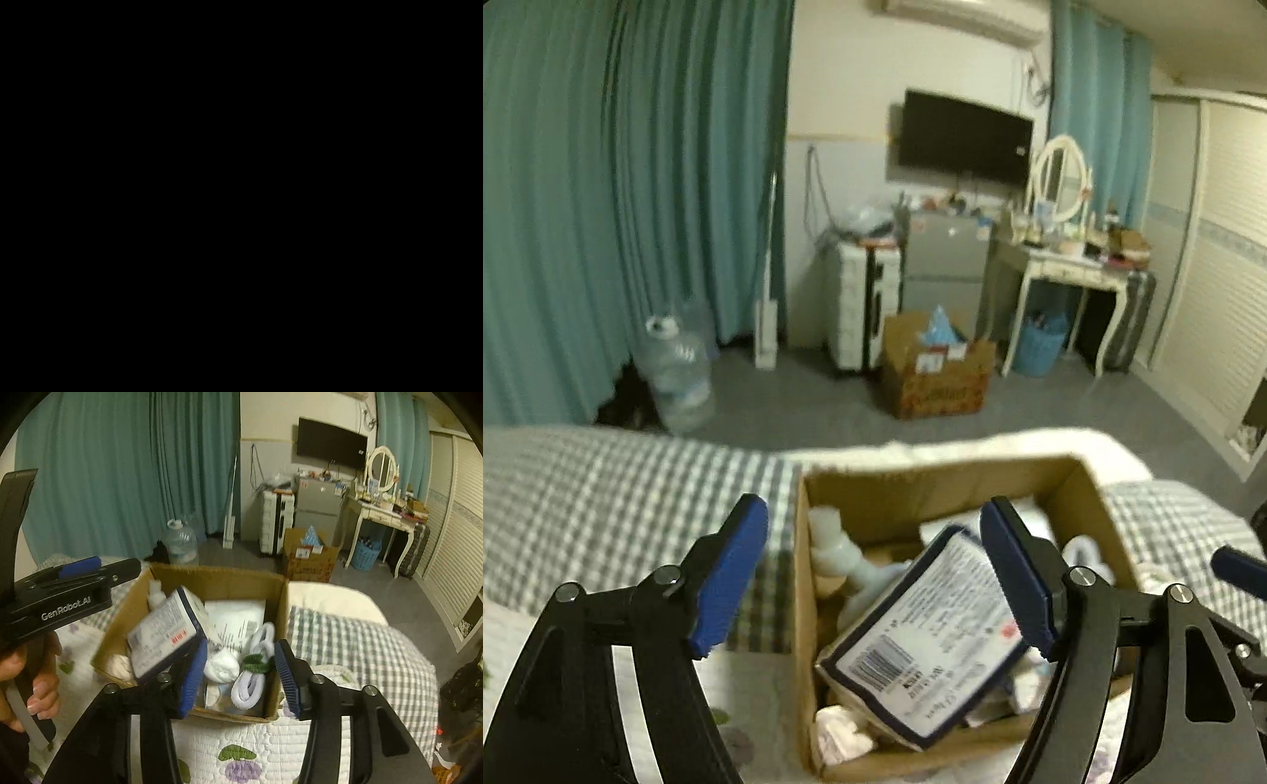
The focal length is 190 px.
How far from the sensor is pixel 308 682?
0.071 metres

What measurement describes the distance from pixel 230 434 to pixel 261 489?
0.701 m

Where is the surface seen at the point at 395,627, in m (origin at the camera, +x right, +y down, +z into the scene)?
(1.223, 0.261, 1.081)

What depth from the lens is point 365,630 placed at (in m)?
0.292

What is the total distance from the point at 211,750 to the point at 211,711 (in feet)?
0.390

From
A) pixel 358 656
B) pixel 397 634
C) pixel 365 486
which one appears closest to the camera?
pixel 358 656

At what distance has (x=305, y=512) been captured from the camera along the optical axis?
1421mm

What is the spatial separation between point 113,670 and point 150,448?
82.40 inches

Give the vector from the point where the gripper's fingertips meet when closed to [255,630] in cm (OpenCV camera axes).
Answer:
(1.9, 1.2, 11.6)

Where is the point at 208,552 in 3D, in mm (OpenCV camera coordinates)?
(-338, -437, 1882)

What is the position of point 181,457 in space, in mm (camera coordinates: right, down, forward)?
(-630, -1441, 1503)

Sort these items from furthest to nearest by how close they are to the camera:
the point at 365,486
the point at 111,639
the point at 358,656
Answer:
the point at 365,486, the point at 358,656, the point at 111,639

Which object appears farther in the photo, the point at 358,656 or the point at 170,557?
the point at 170,557

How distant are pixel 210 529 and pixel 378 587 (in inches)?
74.72

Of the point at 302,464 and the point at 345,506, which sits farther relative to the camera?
the point at 345,506

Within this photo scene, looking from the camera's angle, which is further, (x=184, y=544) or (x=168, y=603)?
(x=184, y=544)

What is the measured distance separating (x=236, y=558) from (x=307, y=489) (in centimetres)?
92.6

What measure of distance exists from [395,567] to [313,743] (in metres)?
2.294

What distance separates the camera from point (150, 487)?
1.524m

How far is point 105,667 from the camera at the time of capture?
179 mm

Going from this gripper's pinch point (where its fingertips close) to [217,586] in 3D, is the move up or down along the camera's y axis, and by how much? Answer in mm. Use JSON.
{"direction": "up", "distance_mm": 49}

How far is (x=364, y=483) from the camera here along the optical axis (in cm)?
130.6

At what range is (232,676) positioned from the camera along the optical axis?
20.1 centimetres

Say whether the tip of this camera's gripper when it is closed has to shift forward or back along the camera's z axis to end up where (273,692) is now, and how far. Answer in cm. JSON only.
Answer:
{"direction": "forward", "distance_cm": 4.1}

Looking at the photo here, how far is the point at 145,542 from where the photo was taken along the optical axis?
5.410ft

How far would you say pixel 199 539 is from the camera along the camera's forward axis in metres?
1.938

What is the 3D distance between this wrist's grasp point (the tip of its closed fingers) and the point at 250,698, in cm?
8.3
